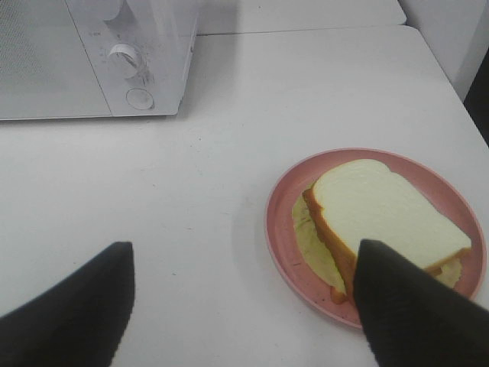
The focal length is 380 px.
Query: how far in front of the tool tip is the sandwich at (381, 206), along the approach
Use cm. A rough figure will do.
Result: 22 cm
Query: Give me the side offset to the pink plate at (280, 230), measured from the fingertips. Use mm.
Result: right 43 mm
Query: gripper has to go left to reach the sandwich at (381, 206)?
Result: no
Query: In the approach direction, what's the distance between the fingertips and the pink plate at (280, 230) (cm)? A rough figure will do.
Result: 25 cm
